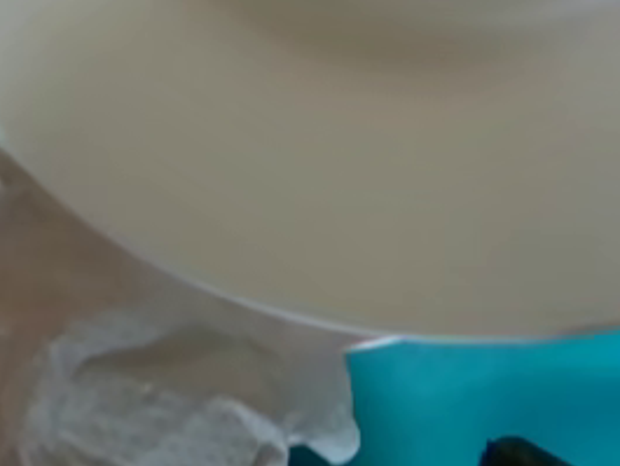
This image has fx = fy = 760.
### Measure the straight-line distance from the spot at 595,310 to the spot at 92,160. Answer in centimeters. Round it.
Approx. 6 cm

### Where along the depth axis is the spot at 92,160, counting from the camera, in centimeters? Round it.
Approx. 8 cm

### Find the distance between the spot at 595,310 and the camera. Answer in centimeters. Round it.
Approx. 9 cm

